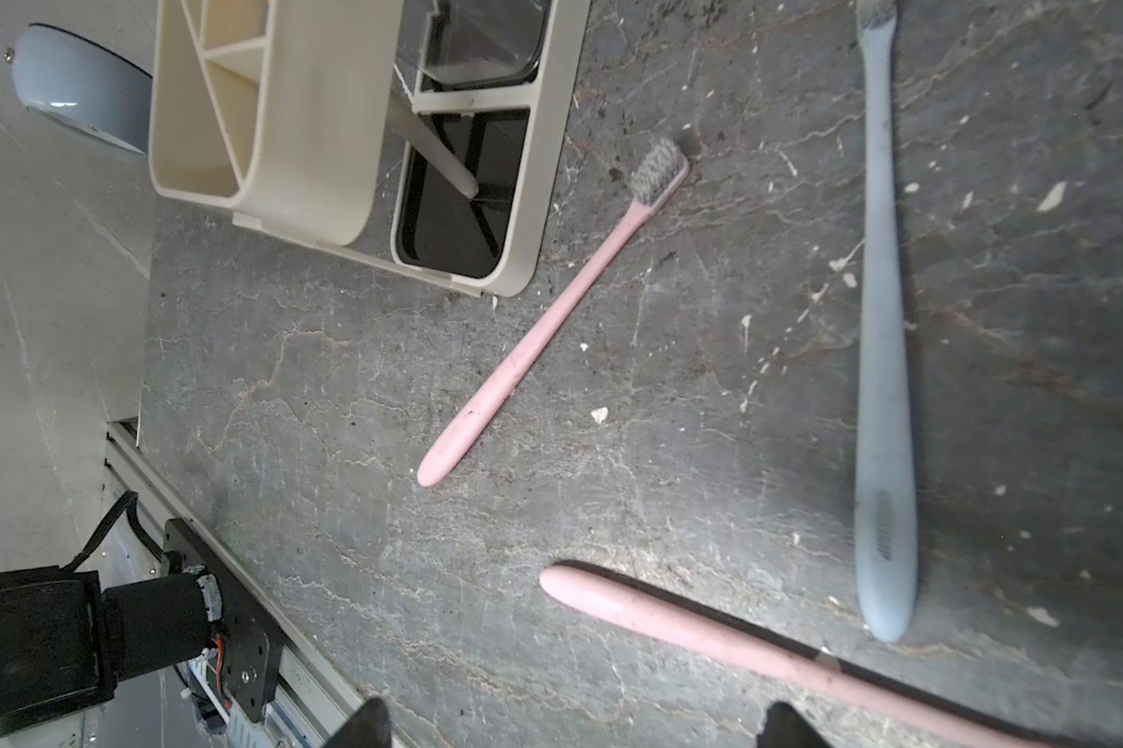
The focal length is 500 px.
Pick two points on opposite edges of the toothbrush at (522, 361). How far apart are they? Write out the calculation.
True span ~ 17.6 cm
Edge pixels: (432, 485), (678, 149)
Span in the image = sqrt((678 - 432)**2 + (485 - 149)**2) = 416 px
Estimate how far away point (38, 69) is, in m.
0.340
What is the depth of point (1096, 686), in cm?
12.5
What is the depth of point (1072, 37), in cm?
12.5
